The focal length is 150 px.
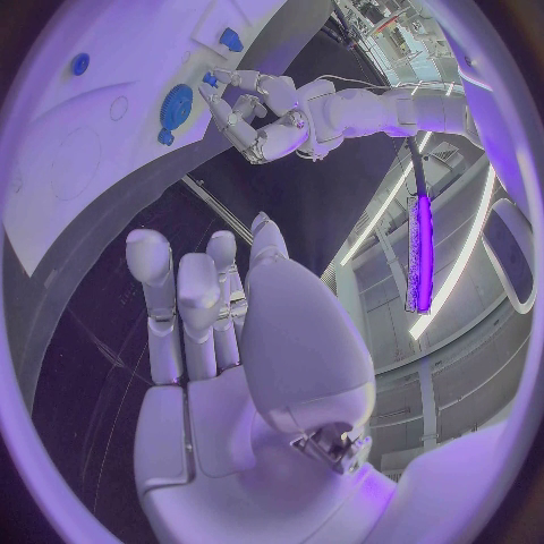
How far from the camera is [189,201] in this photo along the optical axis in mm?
934

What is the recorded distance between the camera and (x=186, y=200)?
3.010ft

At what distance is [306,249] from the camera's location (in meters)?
1.150

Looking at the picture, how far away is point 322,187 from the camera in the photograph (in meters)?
0.897

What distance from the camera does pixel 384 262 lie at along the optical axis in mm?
2353

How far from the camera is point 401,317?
1782 millimetres

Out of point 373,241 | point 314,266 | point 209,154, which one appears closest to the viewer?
point 209,154

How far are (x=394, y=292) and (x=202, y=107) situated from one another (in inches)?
116.59

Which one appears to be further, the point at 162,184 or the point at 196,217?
the point at 196,217

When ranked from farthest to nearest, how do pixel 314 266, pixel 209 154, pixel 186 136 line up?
pixel 314 266 > pixel 209 154 > pixel 186 136

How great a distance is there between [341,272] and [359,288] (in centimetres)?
83.2

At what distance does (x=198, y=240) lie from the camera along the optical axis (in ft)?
2.905

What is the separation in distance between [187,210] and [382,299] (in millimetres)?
2919

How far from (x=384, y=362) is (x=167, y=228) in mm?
2884

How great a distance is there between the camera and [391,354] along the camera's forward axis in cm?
172.8

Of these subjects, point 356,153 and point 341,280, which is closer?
point 356,153

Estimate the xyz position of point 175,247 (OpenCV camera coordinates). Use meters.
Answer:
(-0.510, -0.106, 0.761)

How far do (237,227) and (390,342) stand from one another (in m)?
2.520

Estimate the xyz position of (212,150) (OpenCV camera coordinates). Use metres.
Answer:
(-0.181, -0.324, 0.433)

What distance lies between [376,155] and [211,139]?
0.997m

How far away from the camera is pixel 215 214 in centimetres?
105.1

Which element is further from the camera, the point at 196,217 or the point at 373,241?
the point at 373,241

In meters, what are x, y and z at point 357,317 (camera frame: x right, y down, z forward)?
(1.361, 0.560, 2.023)
